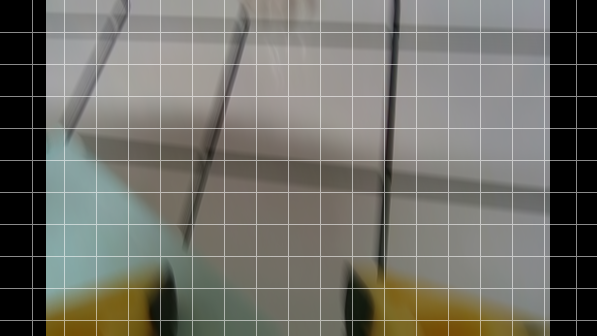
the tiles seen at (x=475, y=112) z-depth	218 mm
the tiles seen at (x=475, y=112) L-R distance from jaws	120 mm right
